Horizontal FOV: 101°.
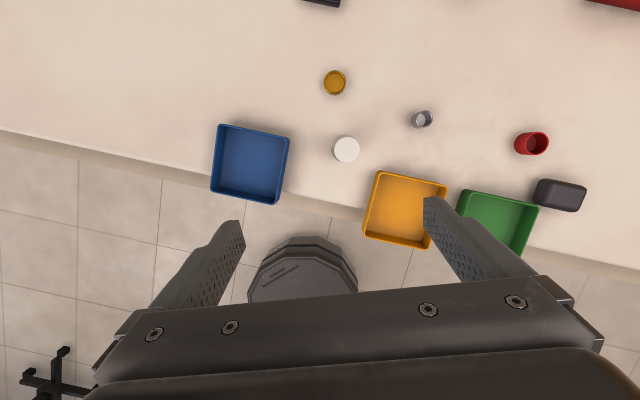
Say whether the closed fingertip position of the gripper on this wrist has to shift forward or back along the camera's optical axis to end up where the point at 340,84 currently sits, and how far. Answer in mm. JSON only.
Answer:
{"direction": "forward", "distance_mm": 271}

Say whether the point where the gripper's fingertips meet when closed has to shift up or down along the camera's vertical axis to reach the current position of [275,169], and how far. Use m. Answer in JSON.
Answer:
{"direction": "up", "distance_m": 0.068}

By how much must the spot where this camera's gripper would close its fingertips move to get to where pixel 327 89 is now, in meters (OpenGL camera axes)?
(0.005, 0.191, -0.264)

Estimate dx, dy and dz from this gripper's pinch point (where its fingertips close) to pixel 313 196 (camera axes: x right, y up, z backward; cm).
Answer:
(-1.8, 2.0, -31.6)

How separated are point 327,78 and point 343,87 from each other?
32 mm

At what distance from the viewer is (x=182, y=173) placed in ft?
1.785

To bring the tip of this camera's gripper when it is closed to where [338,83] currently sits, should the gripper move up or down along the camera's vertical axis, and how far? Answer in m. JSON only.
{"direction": "up", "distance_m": 0.204}

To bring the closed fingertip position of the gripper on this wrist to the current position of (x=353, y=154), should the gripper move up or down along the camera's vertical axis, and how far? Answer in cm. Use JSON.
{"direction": "up", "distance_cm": 7.3}

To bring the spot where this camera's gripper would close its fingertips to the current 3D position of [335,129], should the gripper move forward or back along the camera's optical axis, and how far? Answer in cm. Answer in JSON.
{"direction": "forward", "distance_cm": 28.9}

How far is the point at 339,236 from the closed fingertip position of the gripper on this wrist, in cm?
124.7

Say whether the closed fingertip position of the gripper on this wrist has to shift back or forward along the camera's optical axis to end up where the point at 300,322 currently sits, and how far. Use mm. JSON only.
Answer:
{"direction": "back", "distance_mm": 96}

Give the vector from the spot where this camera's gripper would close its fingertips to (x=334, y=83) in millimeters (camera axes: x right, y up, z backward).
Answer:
(17, 204, -271)

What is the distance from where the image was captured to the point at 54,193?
56.28 inches

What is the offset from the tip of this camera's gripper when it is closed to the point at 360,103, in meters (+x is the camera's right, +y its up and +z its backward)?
(0.061, 0.174, -0.278)

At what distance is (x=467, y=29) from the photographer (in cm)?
41.0

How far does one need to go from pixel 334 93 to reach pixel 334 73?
3.3 centimetres

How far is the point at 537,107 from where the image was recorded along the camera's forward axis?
428mm

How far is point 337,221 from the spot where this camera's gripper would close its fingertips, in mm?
1221

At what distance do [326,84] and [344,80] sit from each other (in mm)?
31

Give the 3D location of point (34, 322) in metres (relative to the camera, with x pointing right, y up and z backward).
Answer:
(-1.727, -0.741, -1.610)
